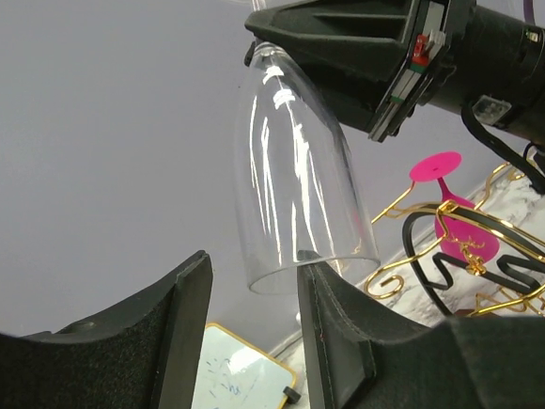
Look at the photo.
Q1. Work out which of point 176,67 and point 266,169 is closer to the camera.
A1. point 266,169

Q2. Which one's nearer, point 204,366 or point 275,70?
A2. point 275,70

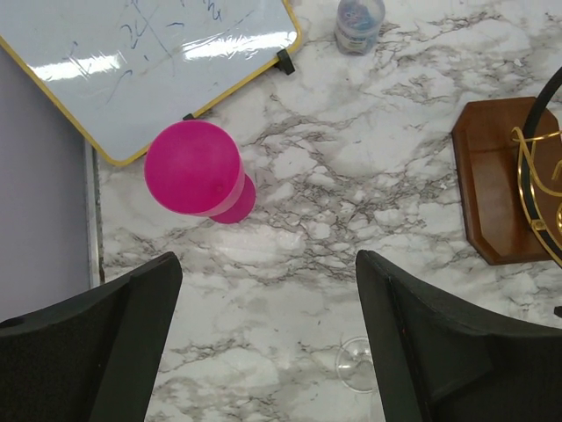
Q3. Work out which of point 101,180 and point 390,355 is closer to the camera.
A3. point 390,355

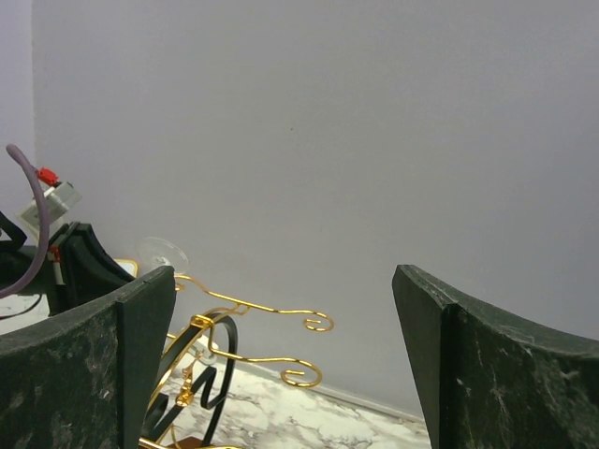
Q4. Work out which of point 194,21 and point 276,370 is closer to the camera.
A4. point 194,21

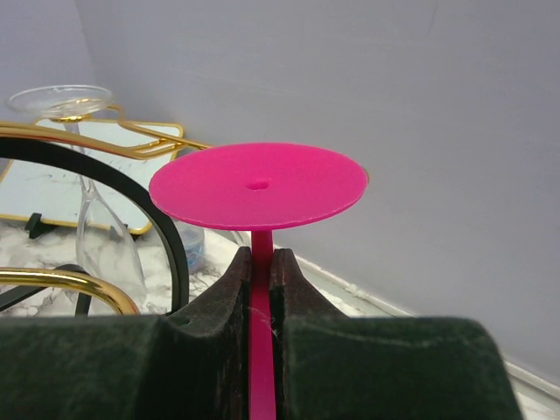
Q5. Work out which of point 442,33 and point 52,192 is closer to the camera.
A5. point 442,33

